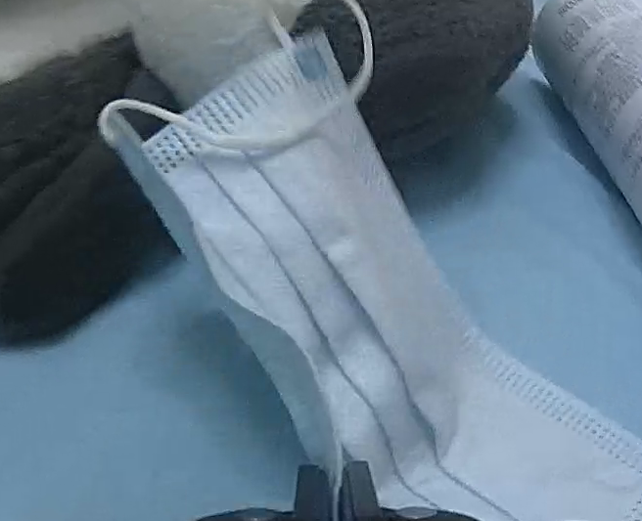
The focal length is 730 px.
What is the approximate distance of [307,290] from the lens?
15.2 cm

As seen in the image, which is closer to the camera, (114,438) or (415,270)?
(415,270)

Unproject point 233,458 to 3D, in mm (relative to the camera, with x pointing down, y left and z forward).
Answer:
(52, 23, 186)

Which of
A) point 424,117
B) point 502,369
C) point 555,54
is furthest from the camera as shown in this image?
point 555,54

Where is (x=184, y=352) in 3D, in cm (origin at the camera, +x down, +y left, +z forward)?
(2.7, 4.1, 21.4)

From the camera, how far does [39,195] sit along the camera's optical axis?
20.8 cm

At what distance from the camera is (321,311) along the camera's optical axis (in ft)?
0.498

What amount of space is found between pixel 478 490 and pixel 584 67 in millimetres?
168

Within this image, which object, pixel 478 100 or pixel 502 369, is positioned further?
pixel 478 100

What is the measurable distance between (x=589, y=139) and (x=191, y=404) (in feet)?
0.556

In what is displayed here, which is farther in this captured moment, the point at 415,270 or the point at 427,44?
the point at 427,44

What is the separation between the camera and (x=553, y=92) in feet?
0.954

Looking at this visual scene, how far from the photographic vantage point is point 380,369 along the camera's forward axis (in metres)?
0.154

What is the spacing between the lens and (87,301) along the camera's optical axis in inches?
8.80

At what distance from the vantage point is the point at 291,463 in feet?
0.605

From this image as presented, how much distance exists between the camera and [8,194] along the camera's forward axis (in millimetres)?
203

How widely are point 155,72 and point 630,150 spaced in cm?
15.3

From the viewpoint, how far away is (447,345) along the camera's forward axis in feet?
0.556

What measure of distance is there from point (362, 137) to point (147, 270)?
0.318 ft

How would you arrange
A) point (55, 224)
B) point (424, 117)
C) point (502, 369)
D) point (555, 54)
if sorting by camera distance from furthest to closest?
point (555, 54), point (424, 117), point (55, 224), point (502, 369)

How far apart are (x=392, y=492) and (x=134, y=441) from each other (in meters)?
0.079

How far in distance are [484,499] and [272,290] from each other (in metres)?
0.066

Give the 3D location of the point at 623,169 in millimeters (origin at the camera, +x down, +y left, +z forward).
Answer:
(-32, -102, 229)
